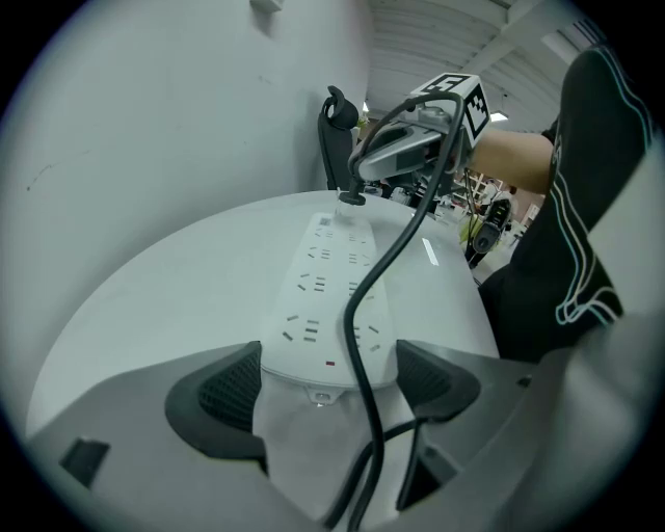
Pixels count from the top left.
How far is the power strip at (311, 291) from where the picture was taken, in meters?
0.123m
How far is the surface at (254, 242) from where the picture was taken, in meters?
0.221m
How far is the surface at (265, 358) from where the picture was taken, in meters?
0.089m
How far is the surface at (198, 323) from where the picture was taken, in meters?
0.118m
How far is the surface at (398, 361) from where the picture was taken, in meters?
0.093m
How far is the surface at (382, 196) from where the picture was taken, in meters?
1.071m
